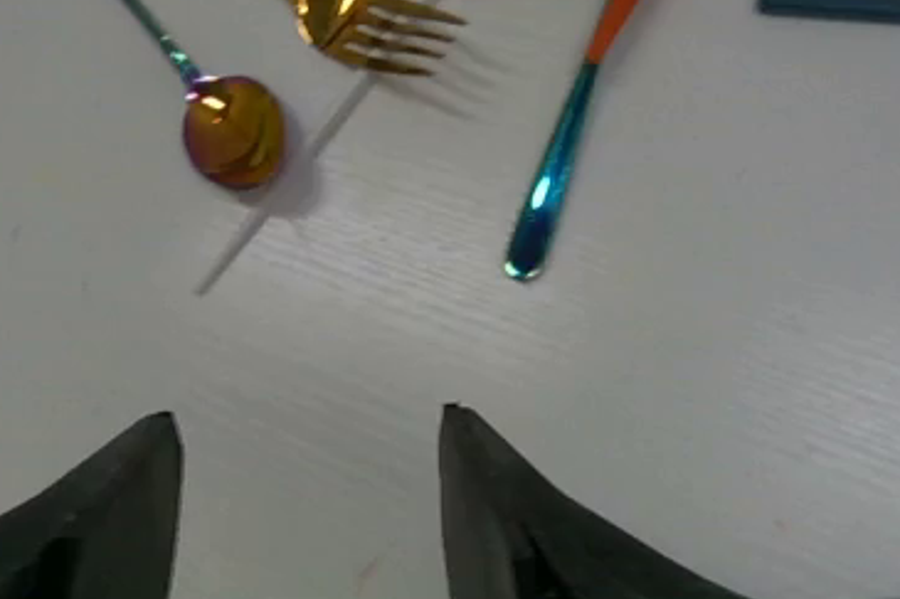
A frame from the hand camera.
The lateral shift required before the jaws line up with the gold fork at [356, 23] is 0.011m to the right.
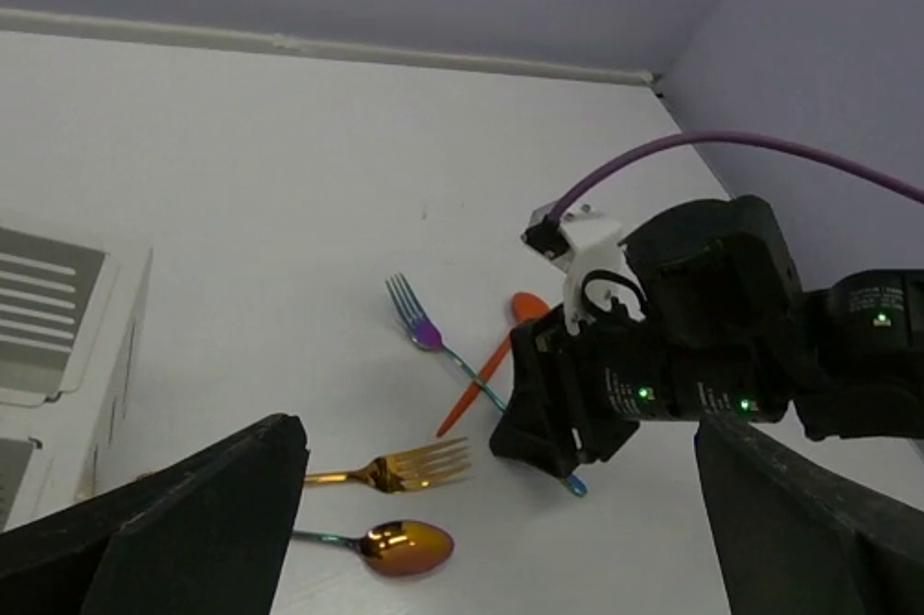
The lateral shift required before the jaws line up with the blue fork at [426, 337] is 0.068m to the left.
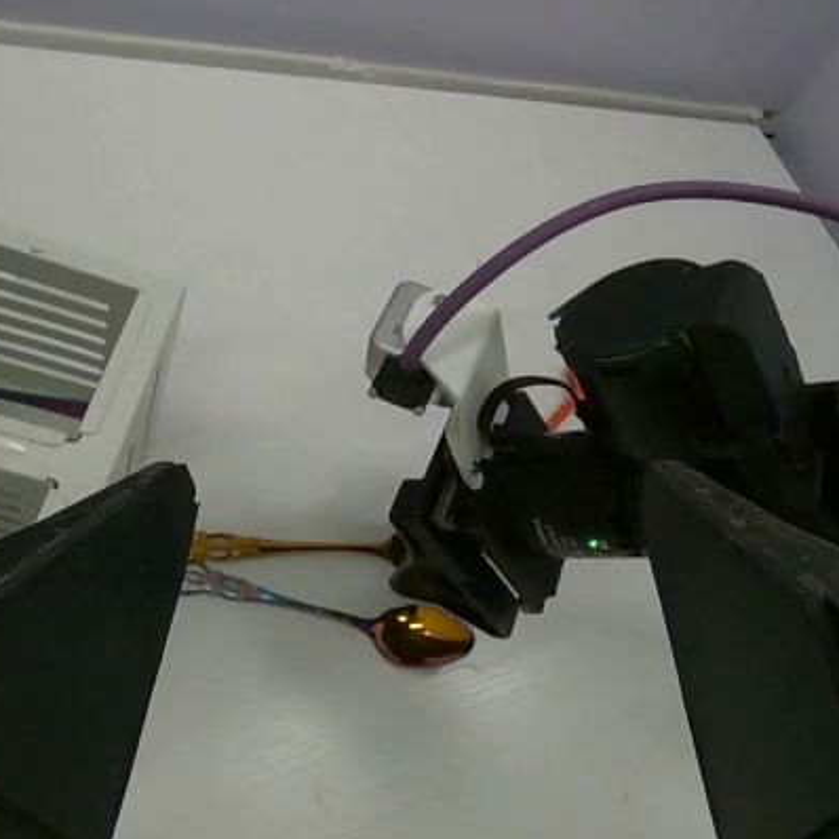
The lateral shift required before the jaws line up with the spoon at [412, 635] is 0.013m to the left.
